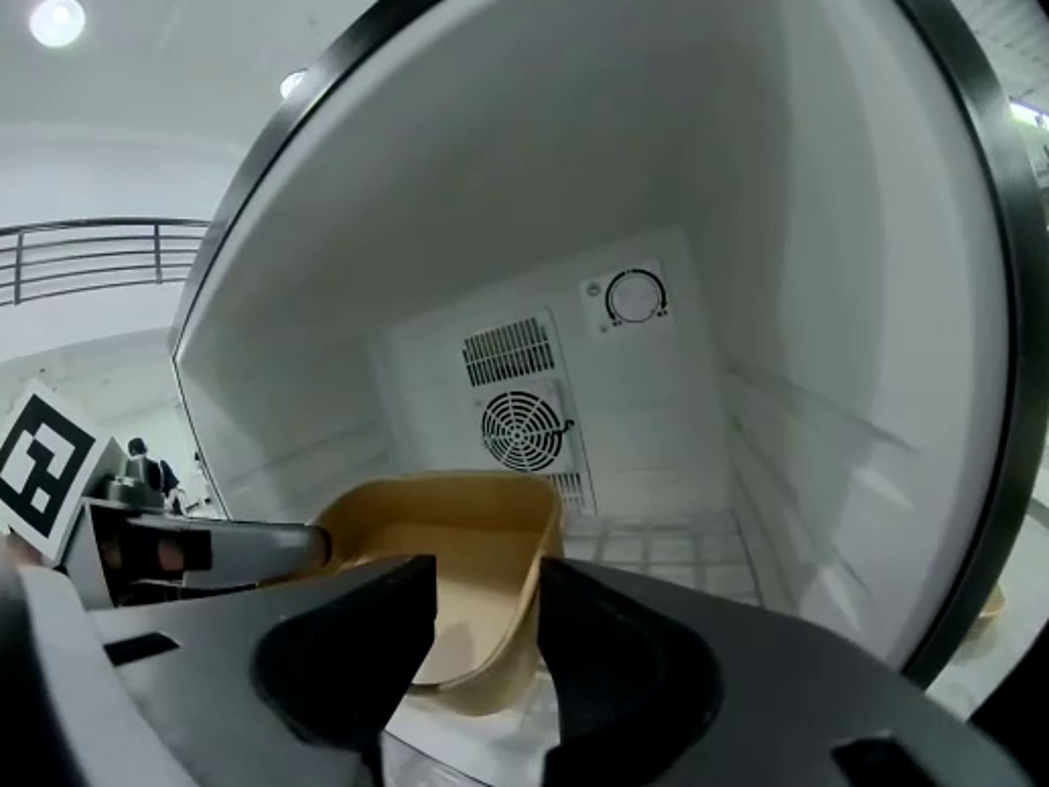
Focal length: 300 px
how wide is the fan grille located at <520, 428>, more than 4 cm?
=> yes
